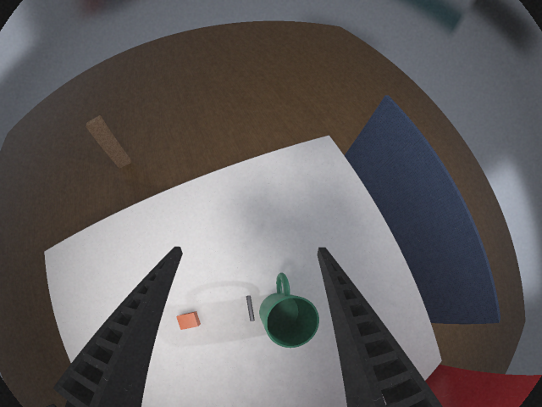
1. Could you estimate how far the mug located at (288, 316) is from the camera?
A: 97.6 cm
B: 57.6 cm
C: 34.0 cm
C
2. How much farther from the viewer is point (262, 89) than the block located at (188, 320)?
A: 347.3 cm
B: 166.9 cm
B
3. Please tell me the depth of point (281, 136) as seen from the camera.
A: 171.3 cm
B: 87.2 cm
A
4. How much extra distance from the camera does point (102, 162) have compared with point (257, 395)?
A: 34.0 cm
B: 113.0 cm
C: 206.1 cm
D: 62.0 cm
B
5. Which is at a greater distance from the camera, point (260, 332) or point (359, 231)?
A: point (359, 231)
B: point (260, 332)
A
